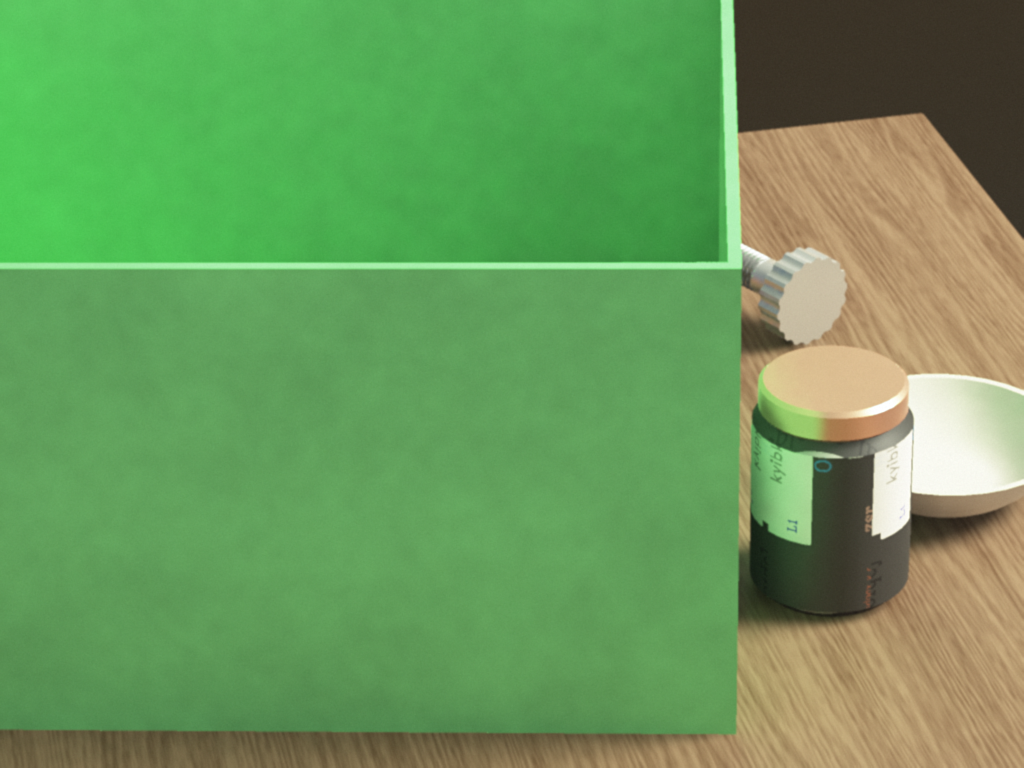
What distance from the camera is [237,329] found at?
1373 millimetres

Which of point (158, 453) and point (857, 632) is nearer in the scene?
point (158, 453)

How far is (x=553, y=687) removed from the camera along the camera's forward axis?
56.96 inches

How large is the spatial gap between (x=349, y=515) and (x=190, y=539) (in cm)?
6.8

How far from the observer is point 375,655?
1.443 m

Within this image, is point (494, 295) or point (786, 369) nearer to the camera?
point (494, 295)

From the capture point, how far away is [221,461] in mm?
1402

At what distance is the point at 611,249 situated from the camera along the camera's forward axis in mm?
1676

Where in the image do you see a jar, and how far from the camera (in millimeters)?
(831, 481), 1494 millimeters

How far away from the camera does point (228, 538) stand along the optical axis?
1.419 meters

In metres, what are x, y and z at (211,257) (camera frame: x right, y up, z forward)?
(-0.148, 0.062, 1.688)

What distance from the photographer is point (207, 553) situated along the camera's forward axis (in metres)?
1.423

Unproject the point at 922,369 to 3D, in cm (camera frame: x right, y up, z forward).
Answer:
(20.8, 0.7, 173.9)

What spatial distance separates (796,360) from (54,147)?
0.388 meters

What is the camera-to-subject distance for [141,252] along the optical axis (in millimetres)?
1688

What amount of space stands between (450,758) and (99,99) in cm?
39.9

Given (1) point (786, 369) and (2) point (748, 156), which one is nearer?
(1) point (786, 369)

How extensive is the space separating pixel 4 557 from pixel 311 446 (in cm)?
14.1
